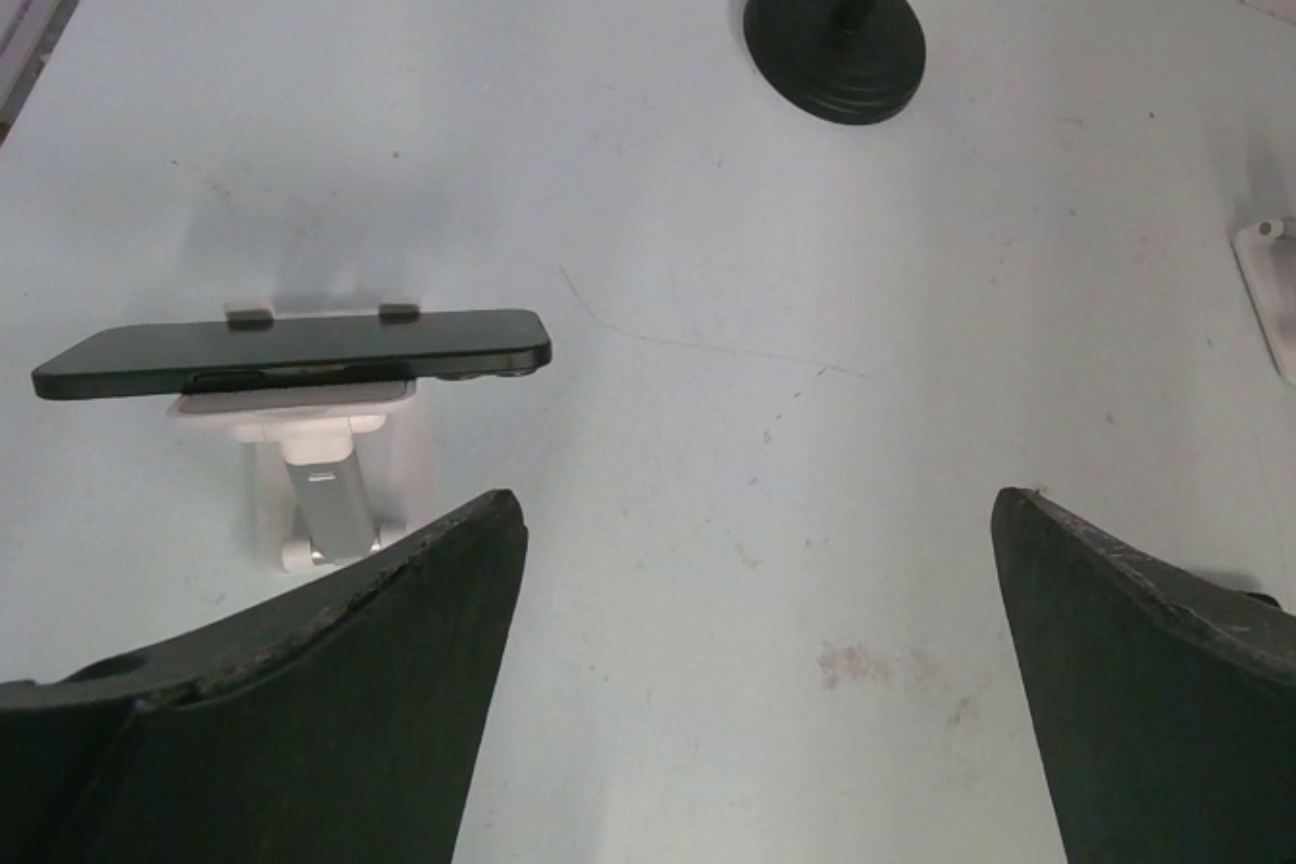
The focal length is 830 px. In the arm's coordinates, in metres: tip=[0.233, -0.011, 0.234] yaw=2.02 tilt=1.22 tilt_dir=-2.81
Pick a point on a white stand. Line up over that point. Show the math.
White stand: at (316, 499)
Going straight down, the gripper lands at: (598, 607)
Error right in the picture ≈ -0.105 m
Error up in the picture ≈ 0.028 m
Picture right, in the arm's axes = (cos(yaw), sin(yaw)) = (cos(2.02), sin(2.02)) = (-0.434, 0.901)
Picture up, in the arm's axes = (-sin(yaw), cos(yaw)) = (-0.901, -0.434)
Move = error right × picture right + error up × picture up = -0.105 × (-0.434, 0.901) + 0.028 × (-0.901, -0.434) = (0.020, -0.107) m
New position = tip + move = (0.233, -0.011) + (0.020, -0.107) = (0.253, -0.118) m
Distance to move = √(0.020² + (-0.107)²) = 0.109 m
Lined up before moving (within 0.02 m)? 0.109 ≥ 0.02, so no
